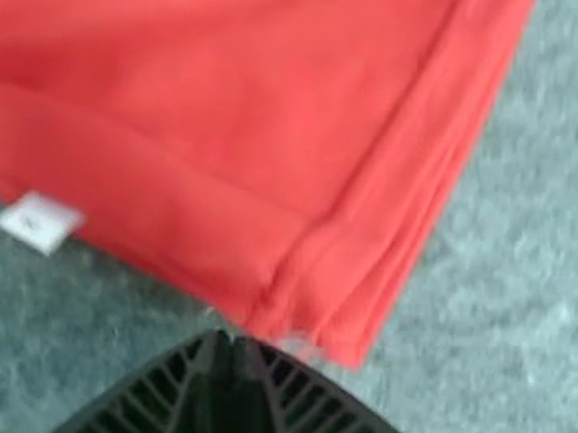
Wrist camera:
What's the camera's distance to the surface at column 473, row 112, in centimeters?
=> around 21.4 cm
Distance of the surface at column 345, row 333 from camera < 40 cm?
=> yes
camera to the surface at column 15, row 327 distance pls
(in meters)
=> around 0.203 m
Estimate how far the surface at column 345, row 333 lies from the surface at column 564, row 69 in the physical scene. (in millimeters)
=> around 106 mm
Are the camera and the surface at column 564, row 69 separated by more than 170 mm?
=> yes
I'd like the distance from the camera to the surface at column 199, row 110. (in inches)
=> around 8.4 in
